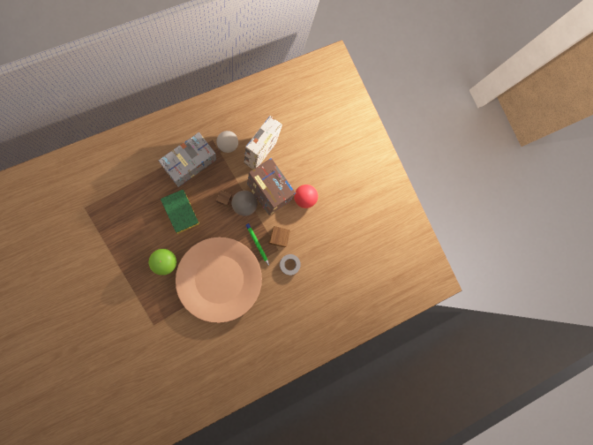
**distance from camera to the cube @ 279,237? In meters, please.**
1.25m.

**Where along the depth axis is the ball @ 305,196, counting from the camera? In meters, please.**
1.26m.

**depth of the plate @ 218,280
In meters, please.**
1.26m.

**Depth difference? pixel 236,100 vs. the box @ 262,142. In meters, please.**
0.18m.

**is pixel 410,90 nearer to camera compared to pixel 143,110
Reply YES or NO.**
NO.

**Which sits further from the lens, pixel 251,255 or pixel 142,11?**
Pixel 142,11.

